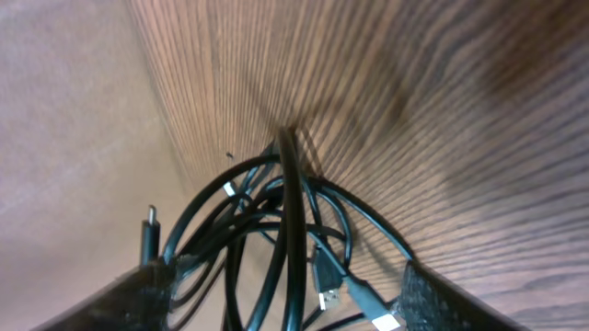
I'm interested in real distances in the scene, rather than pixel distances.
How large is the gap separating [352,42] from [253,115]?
0.088 metres

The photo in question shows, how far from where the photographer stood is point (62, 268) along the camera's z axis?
37.4 centimetres

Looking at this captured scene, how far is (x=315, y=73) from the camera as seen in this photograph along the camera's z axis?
0.124m

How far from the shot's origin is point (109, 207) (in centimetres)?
35.6

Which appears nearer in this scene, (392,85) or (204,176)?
(392,85)

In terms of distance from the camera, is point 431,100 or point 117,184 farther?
point 117,184

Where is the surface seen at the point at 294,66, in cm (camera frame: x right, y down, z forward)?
(0.1, -4.2, 12.9)

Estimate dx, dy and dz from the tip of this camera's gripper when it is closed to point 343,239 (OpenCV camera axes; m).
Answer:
(0.033, 0.013, 0.093)

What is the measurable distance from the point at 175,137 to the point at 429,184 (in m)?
0.260

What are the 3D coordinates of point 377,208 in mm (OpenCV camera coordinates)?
(45, 23, 157)

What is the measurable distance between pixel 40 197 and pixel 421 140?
0.304 meters

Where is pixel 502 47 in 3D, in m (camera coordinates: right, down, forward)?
(0.054, -0.030, 0.076)

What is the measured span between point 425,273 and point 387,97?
0.199ft

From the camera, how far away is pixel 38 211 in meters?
0.265

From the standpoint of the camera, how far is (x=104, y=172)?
29.9 centimetres

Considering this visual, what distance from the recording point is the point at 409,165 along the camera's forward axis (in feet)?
0.404

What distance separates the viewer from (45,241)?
1.001 feet

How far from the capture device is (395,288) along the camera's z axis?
0.669ft

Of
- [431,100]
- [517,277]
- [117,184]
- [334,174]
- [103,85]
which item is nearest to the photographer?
[431,100]

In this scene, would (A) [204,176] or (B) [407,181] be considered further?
(A) [204,176]

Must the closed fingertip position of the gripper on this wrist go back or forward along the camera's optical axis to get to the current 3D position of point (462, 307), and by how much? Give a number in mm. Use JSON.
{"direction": "back", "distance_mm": 30}

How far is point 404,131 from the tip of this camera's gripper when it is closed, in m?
0.067

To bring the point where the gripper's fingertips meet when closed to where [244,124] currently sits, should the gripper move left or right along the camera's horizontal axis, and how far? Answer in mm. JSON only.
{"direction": "left", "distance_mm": 30}

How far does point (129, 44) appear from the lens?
214mm

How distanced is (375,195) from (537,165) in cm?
7.2

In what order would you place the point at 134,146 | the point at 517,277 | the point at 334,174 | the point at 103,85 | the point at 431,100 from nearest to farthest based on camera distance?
1. the point at 431,100
2. the point at 517,277
3. the point at 334,174
4. the point at 103,85
5. the point at 134,146

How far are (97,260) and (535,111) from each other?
529 millimetres
